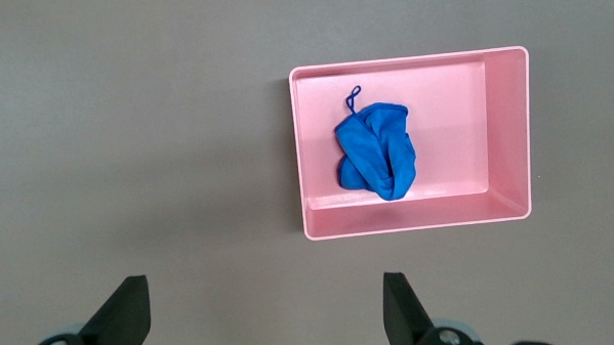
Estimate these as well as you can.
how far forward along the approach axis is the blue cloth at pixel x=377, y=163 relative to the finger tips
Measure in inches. 16.6 inches
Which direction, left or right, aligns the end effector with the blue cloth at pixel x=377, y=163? right
